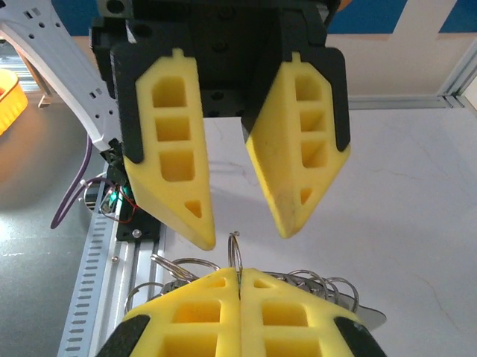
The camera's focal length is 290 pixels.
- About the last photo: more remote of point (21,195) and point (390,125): point (390,125)
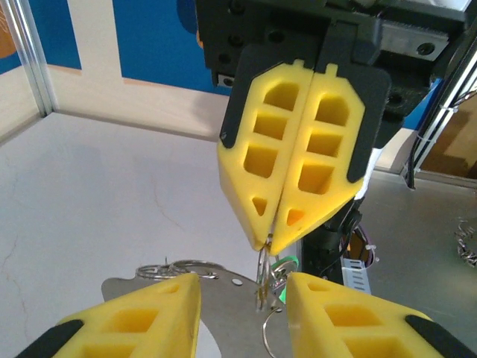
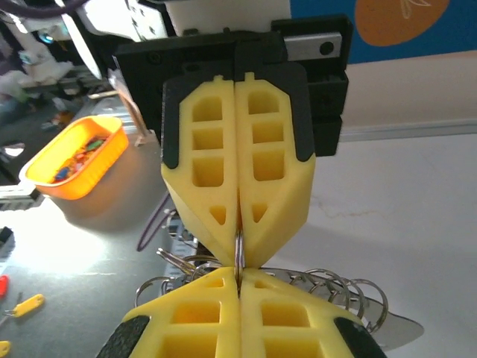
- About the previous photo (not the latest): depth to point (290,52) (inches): 4.0
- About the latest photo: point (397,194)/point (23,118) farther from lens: point (23,118)
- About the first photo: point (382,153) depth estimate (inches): 24.0
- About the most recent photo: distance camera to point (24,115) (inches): 111.7
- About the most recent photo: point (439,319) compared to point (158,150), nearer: point (439,319)
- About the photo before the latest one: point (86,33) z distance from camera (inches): 28.1
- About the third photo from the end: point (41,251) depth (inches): 17.9
